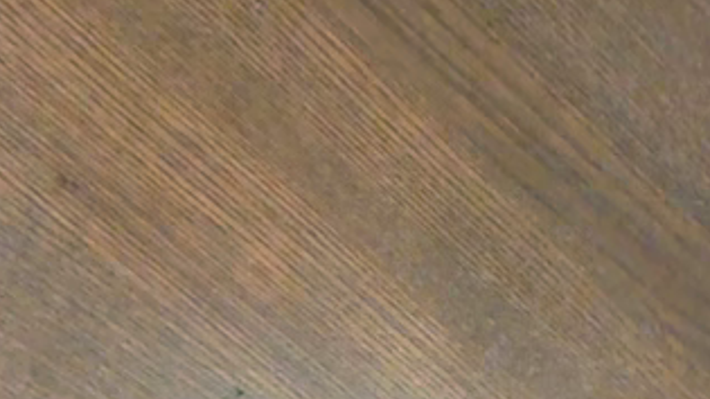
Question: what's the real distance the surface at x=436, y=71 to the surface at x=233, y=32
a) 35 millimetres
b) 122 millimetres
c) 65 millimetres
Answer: c

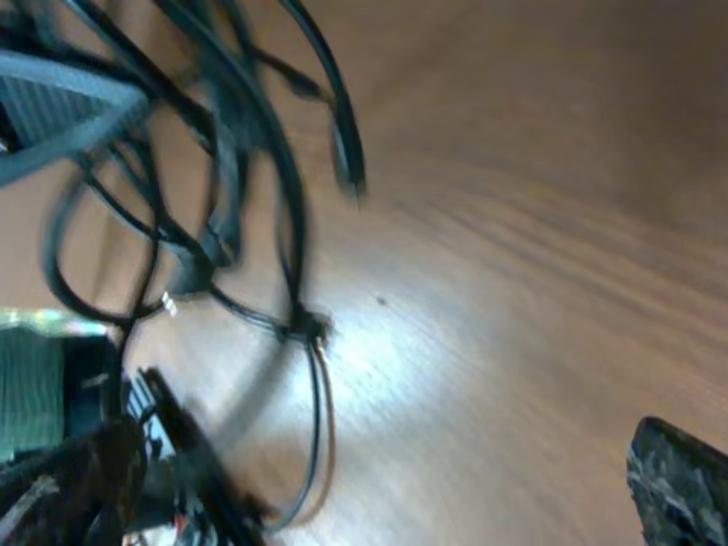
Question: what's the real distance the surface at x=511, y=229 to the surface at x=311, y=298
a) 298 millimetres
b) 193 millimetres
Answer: b

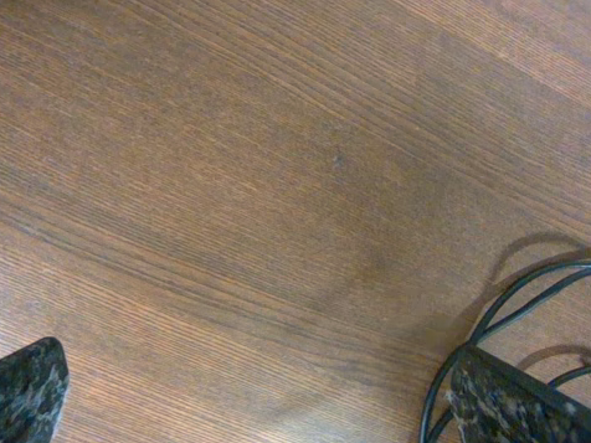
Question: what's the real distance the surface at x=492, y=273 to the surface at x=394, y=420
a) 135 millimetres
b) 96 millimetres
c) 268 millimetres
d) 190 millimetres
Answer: a

